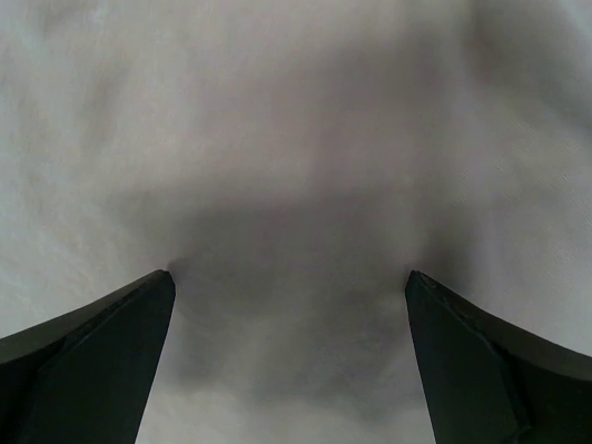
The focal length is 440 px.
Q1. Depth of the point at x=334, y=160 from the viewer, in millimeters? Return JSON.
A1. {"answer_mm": 132}

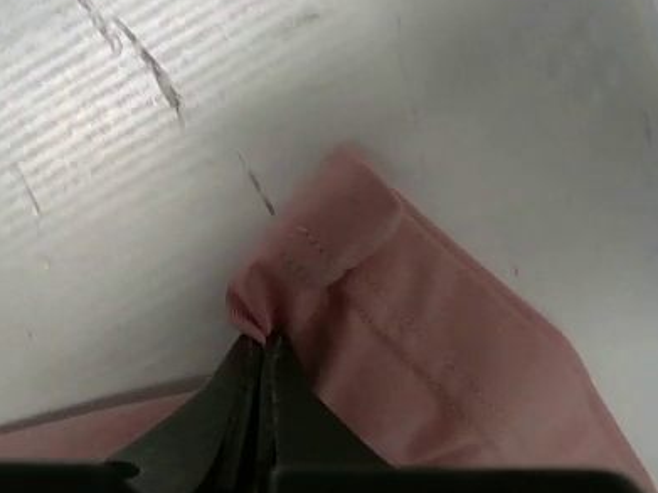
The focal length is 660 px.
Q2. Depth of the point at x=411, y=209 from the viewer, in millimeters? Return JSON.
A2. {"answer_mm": 154}

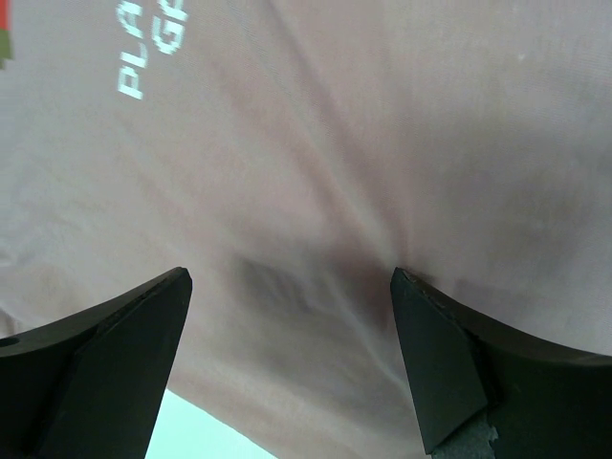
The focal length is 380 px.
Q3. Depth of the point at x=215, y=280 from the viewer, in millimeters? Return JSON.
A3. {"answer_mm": 190}

